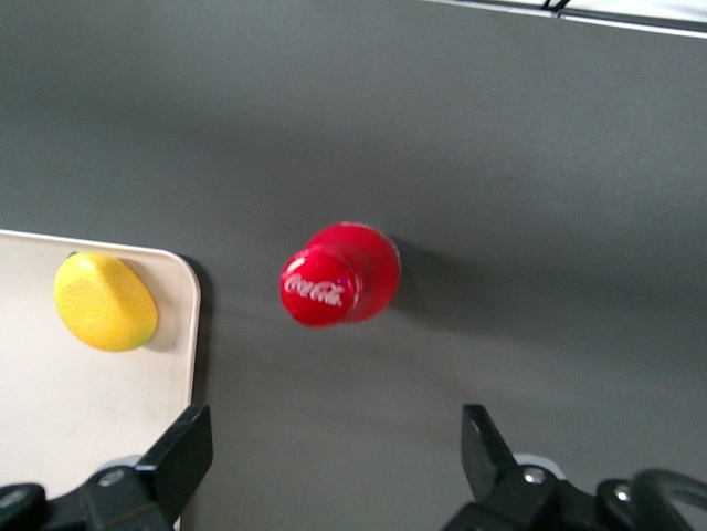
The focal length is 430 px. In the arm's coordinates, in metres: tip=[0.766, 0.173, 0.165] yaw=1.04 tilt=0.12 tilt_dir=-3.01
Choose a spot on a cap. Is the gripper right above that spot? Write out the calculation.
Cap: at (318, 287)
Where the gripper would land: (364, 326)
Error right in the picture ≈ -0.002 m
Error up in the picture ≈ 0.047 m
Picture right, in the arm's axes = (cos(yaw), sin(yaw)) = (cos(1.04), sin(1.04)) = (0.506, 0.862)
Picture up, in the arm's axes = (-sin(yaw), cos(yaw)) = (-0.862, 0.506)
Move = error right × picture right + error up × picture up = -0.002 × (0.506, 0.862) + 0.047 × (-0.862, 0.506) = (-0.042, 0.022) m
Goal = tip + move = (0.766, 0.173) + (-0.042, 0.022) = (0.724, 0.195) m
Length of the move = √((-0.042)² + 0.022²) = 0.047 m
Lined up (within 0.02 m)? 0.047 ≥ 0.02, so no
